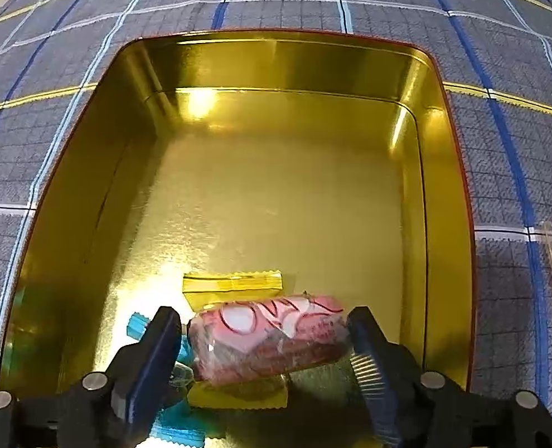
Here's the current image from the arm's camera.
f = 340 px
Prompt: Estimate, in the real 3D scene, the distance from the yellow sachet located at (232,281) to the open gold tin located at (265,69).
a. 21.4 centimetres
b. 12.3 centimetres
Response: b

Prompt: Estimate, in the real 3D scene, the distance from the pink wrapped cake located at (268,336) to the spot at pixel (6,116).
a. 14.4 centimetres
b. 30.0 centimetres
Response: b

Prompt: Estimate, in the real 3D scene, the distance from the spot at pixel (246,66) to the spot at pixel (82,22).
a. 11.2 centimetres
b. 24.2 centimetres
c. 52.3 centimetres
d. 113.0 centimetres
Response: b

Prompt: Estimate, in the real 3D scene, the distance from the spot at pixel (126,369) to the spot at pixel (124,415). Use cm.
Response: 1.3 centimetres

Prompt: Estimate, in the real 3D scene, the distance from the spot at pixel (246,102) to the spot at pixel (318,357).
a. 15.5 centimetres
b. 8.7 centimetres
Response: a

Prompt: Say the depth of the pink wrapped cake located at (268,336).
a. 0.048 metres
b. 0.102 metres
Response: b

